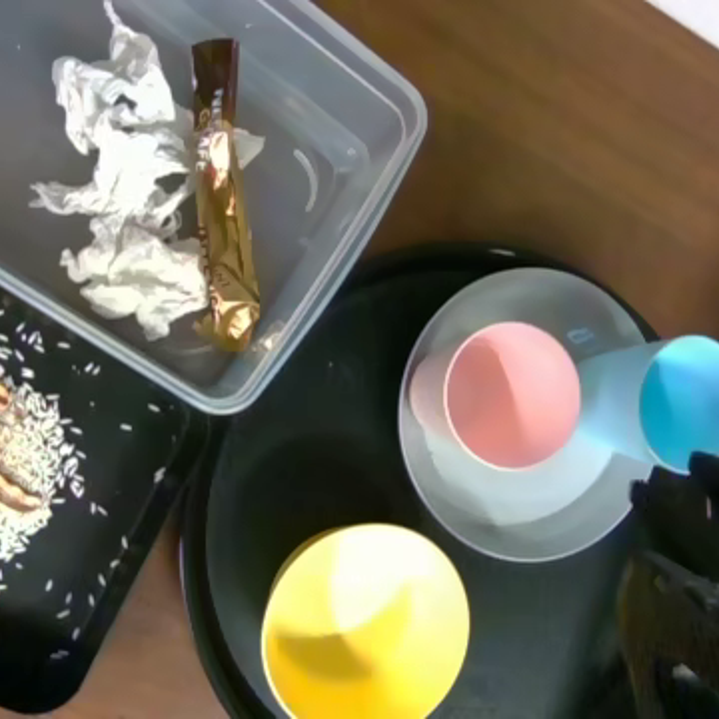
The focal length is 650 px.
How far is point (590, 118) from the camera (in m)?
0.46
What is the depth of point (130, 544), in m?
0.37
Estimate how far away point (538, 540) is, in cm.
42.3
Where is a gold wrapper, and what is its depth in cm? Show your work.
Pixel: (224, 200)
Edge pixels: (223, 38), (228, 350)
Apparent size = √((228 - 223)² + (350 - 38)²) = 312 px
Physical size ≈ 16.3 cm
Depth = focal length × physical size / apparent size = 650 × 16.3 / 312 = 34.0 cm
